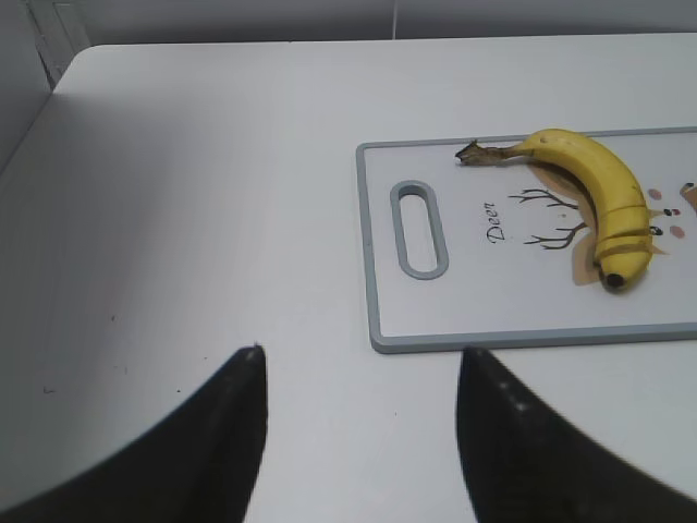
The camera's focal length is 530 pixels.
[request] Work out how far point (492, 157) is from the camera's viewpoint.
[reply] 499 millimetres
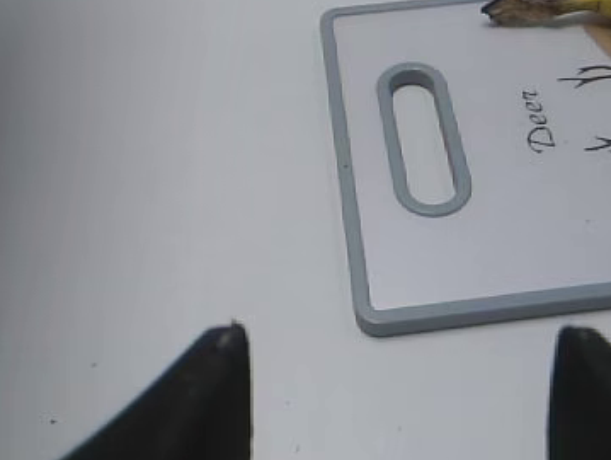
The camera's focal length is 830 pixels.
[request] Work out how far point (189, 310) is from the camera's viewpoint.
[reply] 404 millimetres
